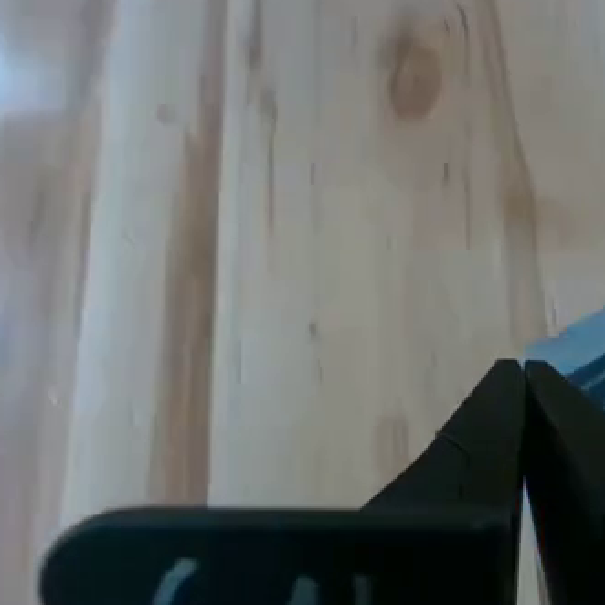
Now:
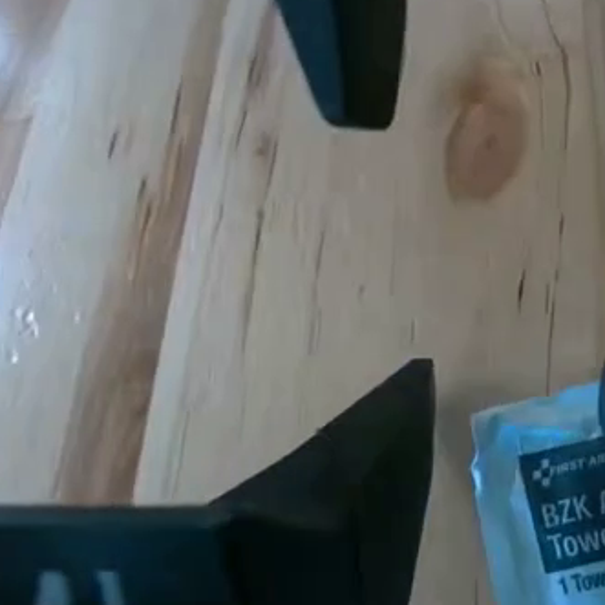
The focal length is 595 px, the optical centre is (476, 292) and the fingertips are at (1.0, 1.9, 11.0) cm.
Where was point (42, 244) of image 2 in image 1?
[127, 187]
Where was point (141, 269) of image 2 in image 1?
[195, 198]
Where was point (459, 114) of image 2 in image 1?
[396, 63]
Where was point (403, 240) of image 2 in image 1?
[366, 152]
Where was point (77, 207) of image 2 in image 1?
[146, 159]
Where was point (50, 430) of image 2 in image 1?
[151, 314]
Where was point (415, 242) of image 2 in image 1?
[375, 152]
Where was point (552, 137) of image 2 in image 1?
[459, 73]
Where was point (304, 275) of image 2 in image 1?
[304, 186]
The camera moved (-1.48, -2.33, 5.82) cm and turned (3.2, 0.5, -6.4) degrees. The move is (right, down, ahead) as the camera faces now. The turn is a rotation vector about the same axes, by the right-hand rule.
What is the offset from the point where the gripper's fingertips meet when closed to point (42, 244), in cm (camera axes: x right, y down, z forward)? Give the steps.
Same point in image 1: (127, 187)
Lens distortion: small
Without the rotation = (127, 187) rotated by (-3.2, -0.5, 6.4) degrees = (136, 182)
Shift in x = 136 - 42 = 94 px
Pixels from centre = 136 - 476 = -340 px
Depth = (focal length · move right - pixels from centre · move ahead) / shift = (595 · (-1.48) - (-340) · 5.82) / 94 = (-880.6 - (-1978.8)) / 94 = 1098.2 / 94 = 11.7 cm
Right of the camera = (x - centre x) · depth / focal length = (42 - 476) · 11.7 / 595 = -8.5 cm
Down from the camera = (y - centre y) · depth / focal length = (244 - 292) · 11.7 / 595 = -0.9 cm
From the fingertips = (right, down, depth) - fingertips = (-8.5, -0.9, 11.7) - (1.0, 1.9, 11.0) = (-9.5, -2.8, 0.7) cm
Between the fingers? no
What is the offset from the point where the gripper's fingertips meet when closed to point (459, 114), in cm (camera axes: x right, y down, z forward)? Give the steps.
Same point in image 1: (396, 63)
Lens distortion: small
Without the rotation = (396, 63) rotated by (-3.2, -0.5, 6.4) degrees = (416, 93)
Shift in x = 416 - 459 = -43 px
Pixels from centre = 416 - 476 = -60 px
Depth = (focal length · move right - pixels from centre · move ahead) / shift = (595 · (-1.48) - (-60) · 5.82) / (-43) = (-880.6 - (-349.2)) / (-43) = -531.4 / (-43) = 12.4 cm
Right of the camera = (x - centre x) · depth / focal length = (459 - 476) · 12.4 / 595 = -0.4 cm
Down from the camera = (y - centre y) · depth / focal length = (114 - 292) · 12.4 / 595 = -3.7 cm
From the fingertips = (right, down, depth) - fingertips = (-0.4, -3.7, 12.4) - (1.0, 1.9, 11.0) = (-1.4, -5.6, 1.4) cm
Between the fingers? no
